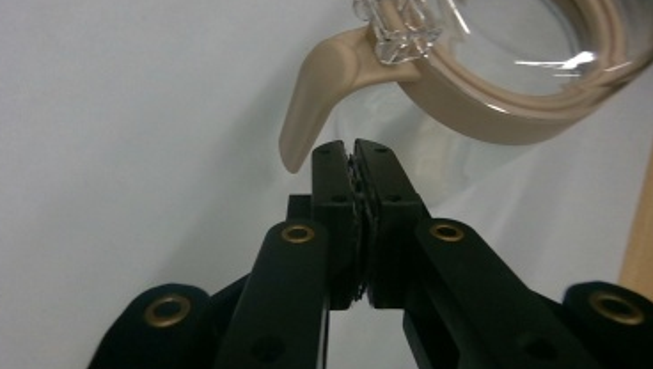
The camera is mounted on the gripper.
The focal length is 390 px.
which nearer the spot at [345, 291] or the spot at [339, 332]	The spot at [345, 291].
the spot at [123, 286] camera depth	15.8 centimetres.
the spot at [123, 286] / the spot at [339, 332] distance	9.3 centimetres.
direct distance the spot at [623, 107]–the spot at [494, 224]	13.2 centimetres.
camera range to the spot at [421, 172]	20.2 centimetres.
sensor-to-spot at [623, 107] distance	24.5 centimetres.
